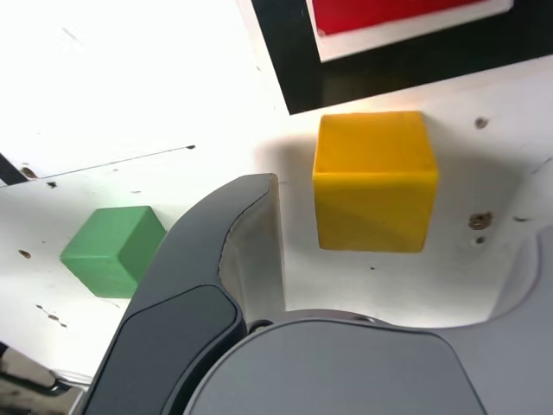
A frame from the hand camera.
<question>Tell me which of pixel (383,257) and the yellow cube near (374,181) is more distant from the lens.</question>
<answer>Pixel (383,257).</answer>
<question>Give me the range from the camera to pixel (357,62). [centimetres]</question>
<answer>12.4 cm.</answer>
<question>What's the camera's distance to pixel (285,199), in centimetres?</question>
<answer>17.7 cm.</answer>
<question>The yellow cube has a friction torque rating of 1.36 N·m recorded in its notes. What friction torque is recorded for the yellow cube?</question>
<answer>1.36 N·m</answer>
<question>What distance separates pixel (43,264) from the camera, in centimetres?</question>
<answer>27.3 cm.</answer>
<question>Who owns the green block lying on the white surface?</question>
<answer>I can't tell from the photo who owns it.</answer>
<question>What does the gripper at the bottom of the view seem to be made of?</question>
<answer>It looks like it's made mostly of smooth grey plastic.</answer>
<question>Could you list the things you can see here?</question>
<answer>I can see a yellow cube, a green cube, part of a red shape by a black border, and a grey gripper over a marked white surface.</answer>
